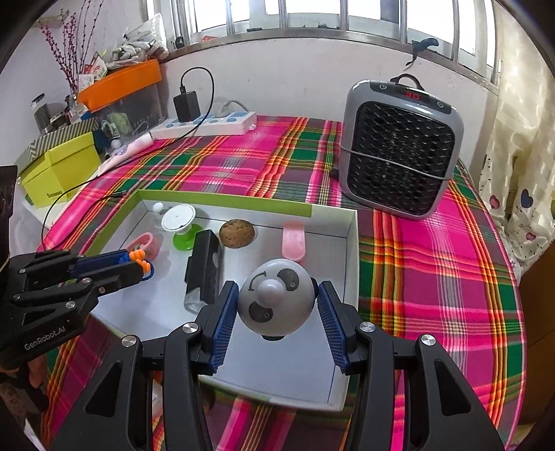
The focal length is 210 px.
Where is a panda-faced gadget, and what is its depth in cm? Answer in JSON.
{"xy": [276, 296], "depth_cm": 10.3}
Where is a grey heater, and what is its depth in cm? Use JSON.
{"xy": [401, 138], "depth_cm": 14.6}
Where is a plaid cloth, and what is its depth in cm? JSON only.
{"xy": [438, 276], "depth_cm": 15.6}
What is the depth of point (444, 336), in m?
0.12
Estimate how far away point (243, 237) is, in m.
0.17
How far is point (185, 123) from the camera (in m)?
0.39
